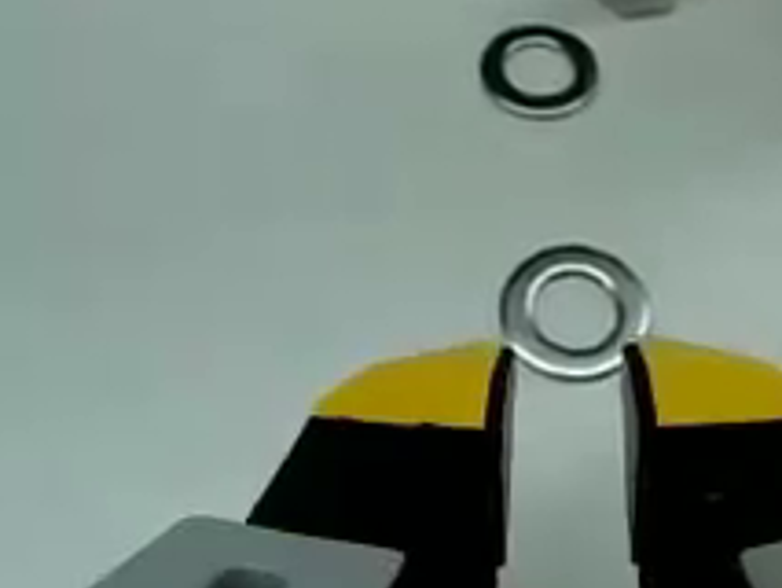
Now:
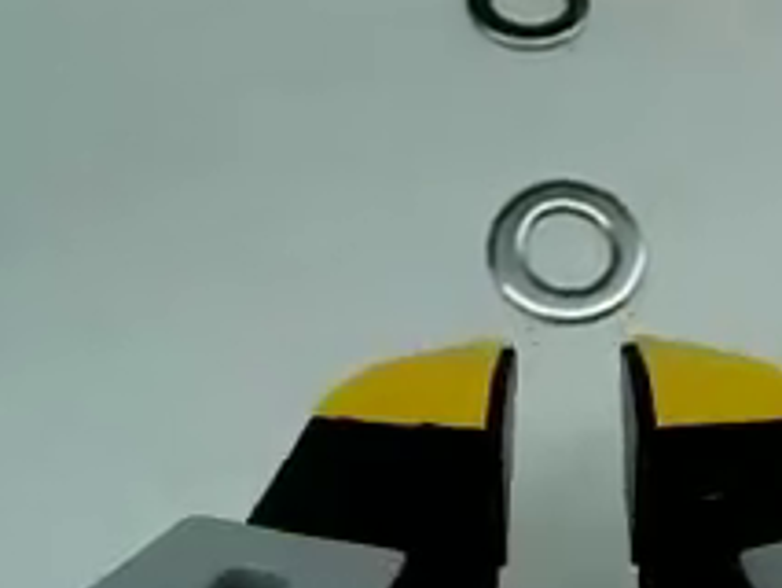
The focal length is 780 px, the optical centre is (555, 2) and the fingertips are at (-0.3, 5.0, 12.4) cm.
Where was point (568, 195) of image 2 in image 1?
[576, 260]
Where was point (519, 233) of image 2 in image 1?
[529, 295]
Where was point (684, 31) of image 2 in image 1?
[692, 98]
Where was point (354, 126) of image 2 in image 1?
[368, 190]
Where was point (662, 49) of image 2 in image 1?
[671, 117]
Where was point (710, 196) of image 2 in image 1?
[717, 257]
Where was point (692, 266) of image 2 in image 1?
[698, 313]
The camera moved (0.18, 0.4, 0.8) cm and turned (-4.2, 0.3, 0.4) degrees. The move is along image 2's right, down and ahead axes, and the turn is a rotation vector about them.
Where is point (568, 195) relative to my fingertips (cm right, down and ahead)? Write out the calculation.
In image 1: (576, 260)
Lens distortion: small
Corrected for the turn = (576, 260) rotated by (4.2, -0.3, -0.4) degrees = (573, 198)
Parallax in x = 573 − 568 = 5 px, too small to triangulate
Depth ≈ 18.9 cm
Right of the camera = (x − centre x) × depth / focal length = (568 − 555) × 18.9 / 780 = 0.3 cm
Down from the camera = (y − centre y) × depth / focal length = (195 − 2) × 18.9 / 780 = 4.7 cm
From the fingertips = (right, down, depth) − fingertips = (0.3, 4.7, 18.9) − (-0.3, 5.0, 12.4) = (0.6, -0.3, 6.5) cm
Between the fingers? no
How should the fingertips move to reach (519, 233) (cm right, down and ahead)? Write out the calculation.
In image 1: (529, 295)
Lens distortion: small
Corrected for the turn = (529, 295) rotated by (4.2, -0.3, -0.4) degrees = (527, 232)
Parallax in x = 527 − 519 = 8 px, too small to triangulate
Depth ≈ 18.1 cm
Right of the camera ≈ -0.9 cm
Down from the camera ≈ 5.5 cm
From the fingertips = (right, down, depth) − fingertips = (-0.9, 5.5, 18.1) − (-0.3, 5.0, 12.4) = (-0.6, 0.5, 5.7) cm
Between the fingers? no
